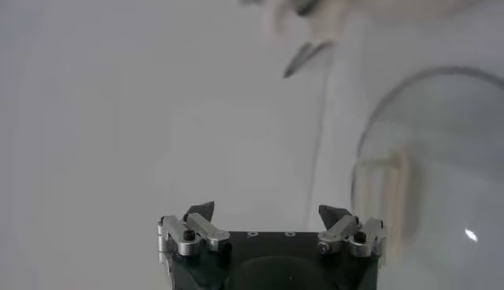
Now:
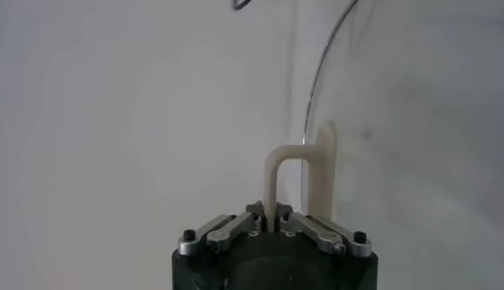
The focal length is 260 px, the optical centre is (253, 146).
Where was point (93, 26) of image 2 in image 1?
[159, 85]
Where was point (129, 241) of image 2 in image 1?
[150, 273]
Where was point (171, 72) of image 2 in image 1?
[212, 122]
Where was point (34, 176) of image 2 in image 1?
[83, 202]
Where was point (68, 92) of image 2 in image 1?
[128, 133]
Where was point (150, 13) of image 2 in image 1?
[203, 78]
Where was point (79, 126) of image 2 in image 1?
[130, 161]
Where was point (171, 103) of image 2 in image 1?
[208, 147]
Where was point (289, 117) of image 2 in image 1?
[304, 165]
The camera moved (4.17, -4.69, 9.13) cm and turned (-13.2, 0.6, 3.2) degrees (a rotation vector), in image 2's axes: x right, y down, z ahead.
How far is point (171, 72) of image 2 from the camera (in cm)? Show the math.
In image 1: (212, 122)
Lens distortion: small
Without the rotation = (212, 122) rotated by (13.2, -0.6, -3.2) degrees = (204, 62)
Disparity in x = 204 − 171 = 33 px
Pixels from centre = 204 − 253 = -49 px
Depth = (focal length × move right − pixels from centre × move ahead) ÷ disparity = (260 × 4.17 − (-49) × 9.13) ÷ 33 = (1084.2 − (-447.37)) ÷ 33 = 1531.57 ÷ 33 = 46.4 cm
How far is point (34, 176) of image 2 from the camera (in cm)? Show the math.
In image 1: (83, 202)
Lens distortion: small
Without the rotation = (83, 202) rotated by (13.2, -0.6, -3.2) degrees = (85, 151)
Disparity in x = 85 − 34 = 51 px
Pixels from centre = 85 − 253 = -168 px
Depth = (focal length × move right − pixels from centre × move ahead) ÷ disparity = (260 × 4.17 − (-168) × 9.13) ÷ 51 = (1084.2 − (-1533.84)) ÷ 51 = 2618.04 ÷ 51 = 51.3 cm
